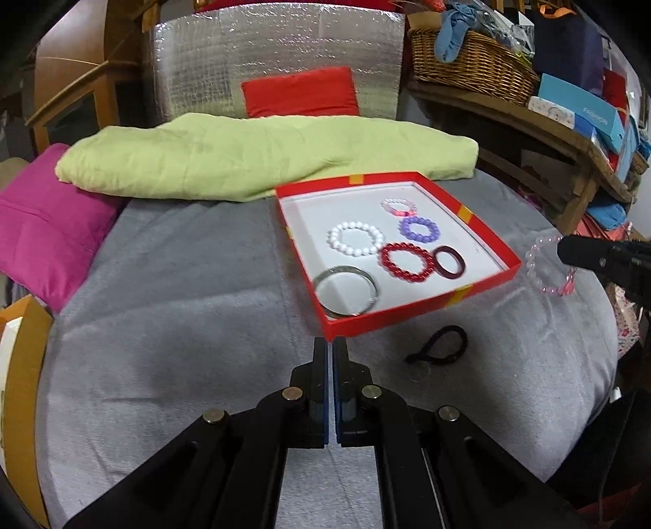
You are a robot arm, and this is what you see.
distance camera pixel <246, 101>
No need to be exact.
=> I'd estimate 71 centimetres.
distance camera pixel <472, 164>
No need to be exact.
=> I'd estimate 48 centimetres.
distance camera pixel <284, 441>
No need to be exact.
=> I'd estimate 6 centimetres.
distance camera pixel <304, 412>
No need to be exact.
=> I'd estimate 7 centimetres.
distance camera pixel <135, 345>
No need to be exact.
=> I'd estimate 20 centimetres.
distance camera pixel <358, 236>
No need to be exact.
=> I'd estimate 31 centimetres.
